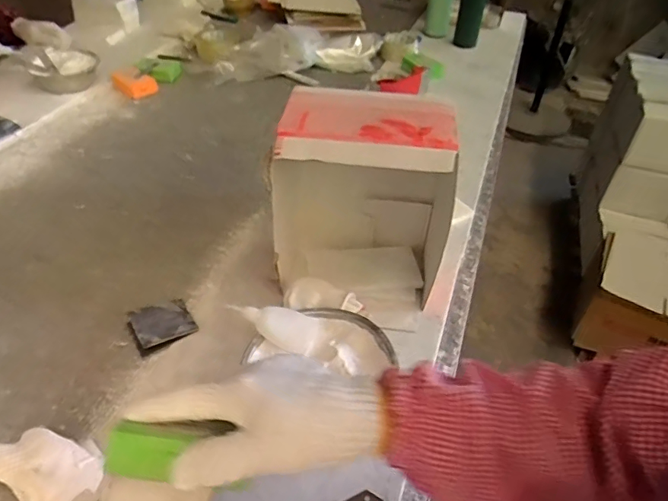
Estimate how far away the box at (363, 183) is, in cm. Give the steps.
Opposite edges: (355, 90), (355, 291)
Physical span ~ 24.0 cm
Span in the image = 291 - 90 = 201 px
Focal length ~ 500 px
Distance = focal length * physical span / span in the image = 500 * 24.0 / 201 = 59.7 cm
